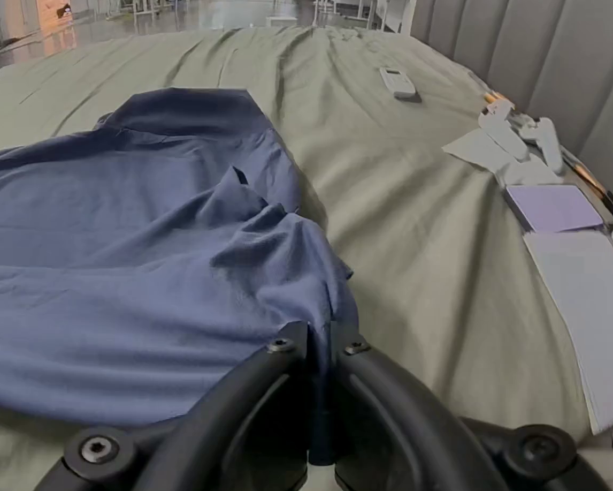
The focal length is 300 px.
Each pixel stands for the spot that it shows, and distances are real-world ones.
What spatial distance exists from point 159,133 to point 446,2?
0.856 m

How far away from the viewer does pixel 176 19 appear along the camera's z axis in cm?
318.9

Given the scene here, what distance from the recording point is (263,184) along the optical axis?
0.258 meters

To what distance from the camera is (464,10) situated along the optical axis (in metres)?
0.554

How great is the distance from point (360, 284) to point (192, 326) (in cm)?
12.4

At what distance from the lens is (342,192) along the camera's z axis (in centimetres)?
29.2

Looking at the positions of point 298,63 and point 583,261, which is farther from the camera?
point 298,63

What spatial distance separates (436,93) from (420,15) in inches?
21.44

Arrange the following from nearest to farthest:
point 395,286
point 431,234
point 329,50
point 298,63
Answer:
1. point 395,286
2. point 431,234
3. point 298,63
4. point 329,50

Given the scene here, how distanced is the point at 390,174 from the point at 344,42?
0.603 metres

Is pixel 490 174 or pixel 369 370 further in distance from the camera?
pixel 490 174

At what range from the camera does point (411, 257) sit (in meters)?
0.245

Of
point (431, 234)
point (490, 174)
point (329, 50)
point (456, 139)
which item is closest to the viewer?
point (431, 234)

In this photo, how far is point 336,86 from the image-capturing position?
0.467 meters

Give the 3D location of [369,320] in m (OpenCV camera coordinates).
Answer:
(0.043, 0.053, 0.208)

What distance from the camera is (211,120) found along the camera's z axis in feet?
1.002

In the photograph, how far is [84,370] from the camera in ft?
0.475

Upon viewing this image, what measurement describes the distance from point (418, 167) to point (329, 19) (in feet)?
14.423

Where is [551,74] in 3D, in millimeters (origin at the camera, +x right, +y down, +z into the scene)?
(466, -304, 382)

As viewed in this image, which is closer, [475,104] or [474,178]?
[474,178]

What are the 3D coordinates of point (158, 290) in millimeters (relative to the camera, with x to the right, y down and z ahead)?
(-95, 31, 182)

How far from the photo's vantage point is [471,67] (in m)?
0.604

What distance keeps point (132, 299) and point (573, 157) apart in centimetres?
63.9
